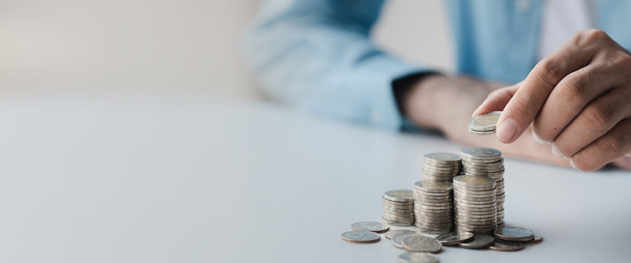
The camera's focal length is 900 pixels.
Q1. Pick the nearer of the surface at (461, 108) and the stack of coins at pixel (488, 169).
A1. Pretty sure it's the stack of coins at pixel (488, 169).

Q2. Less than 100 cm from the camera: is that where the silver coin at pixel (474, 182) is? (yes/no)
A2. Yes

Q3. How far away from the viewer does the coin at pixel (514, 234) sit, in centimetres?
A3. Close to 54.7 cm.

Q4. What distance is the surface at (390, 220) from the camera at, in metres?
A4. Estimated at 0.584 m.

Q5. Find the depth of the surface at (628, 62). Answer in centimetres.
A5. Around 57.8 cm.

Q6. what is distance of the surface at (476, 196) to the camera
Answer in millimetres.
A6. It's about 550 mm away.

